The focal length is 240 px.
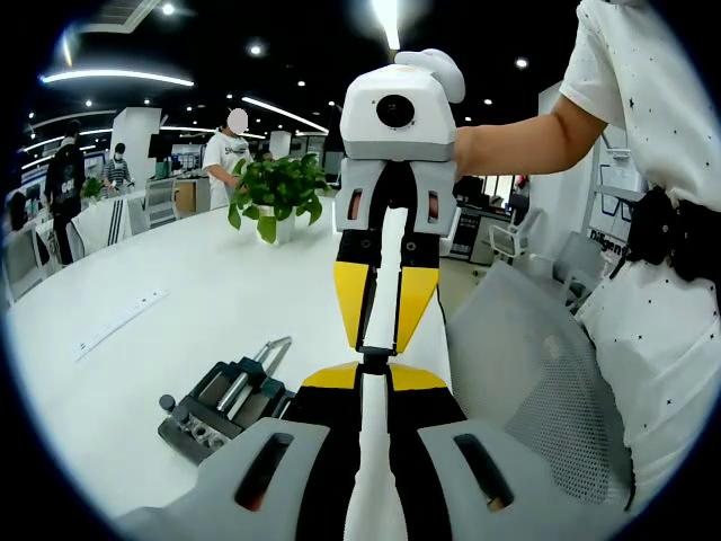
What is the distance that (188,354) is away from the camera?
0.868 ft

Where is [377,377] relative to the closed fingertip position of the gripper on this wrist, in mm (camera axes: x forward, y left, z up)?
(189, -9, -101)

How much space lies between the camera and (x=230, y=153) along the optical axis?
4.300ft

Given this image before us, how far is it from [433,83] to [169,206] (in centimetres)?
346.4

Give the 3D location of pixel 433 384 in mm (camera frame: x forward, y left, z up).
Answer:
(85, -26, -50)

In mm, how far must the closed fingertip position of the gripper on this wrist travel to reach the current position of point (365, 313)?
33

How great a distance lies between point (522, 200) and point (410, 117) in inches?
114.55

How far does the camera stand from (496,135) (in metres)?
0.209

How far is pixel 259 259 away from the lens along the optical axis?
622 mm

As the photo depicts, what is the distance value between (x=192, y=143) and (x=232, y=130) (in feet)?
17.443

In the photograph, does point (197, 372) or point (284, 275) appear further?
point (284, 275)

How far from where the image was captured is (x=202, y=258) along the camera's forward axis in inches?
22.48

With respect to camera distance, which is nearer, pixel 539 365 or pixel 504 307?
pixel 539 365

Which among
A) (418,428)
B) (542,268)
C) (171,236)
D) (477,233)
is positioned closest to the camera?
(418,428)

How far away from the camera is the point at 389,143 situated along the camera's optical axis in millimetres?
140

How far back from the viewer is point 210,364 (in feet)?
0.861

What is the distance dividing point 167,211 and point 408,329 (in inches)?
135.51

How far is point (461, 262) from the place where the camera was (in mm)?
2926

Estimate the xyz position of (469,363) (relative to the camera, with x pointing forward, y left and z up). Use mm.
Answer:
(314, -151, -152)

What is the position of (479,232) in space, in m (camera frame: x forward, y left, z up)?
(2.751, -1.383, 0.375)

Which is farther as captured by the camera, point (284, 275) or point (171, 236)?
point (171, 236)

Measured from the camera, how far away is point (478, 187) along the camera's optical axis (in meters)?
2.979

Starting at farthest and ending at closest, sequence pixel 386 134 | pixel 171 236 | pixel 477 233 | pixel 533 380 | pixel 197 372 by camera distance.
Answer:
pixel 477 233 → pixel 171 236 → pixel 197 372 → pixel 533 380 → pixel 386 134

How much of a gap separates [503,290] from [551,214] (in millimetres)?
2264

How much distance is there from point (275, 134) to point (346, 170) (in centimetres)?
654.8

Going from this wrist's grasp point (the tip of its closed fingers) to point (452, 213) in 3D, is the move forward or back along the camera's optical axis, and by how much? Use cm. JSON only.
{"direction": "forward", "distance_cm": 2.4}

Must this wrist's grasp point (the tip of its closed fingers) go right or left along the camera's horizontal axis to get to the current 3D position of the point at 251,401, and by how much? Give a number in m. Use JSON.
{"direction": "left", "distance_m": 0.132}
